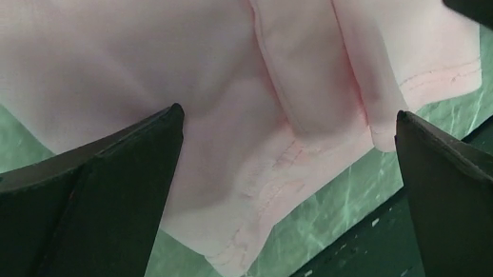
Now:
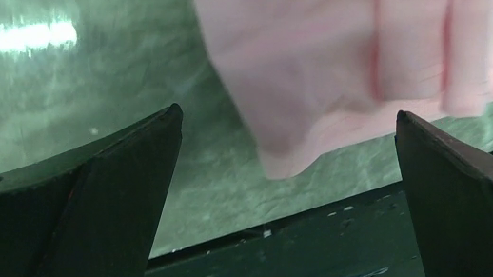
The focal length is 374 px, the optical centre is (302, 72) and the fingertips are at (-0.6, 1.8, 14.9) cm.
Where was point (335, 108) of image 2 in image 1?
[265, 185]
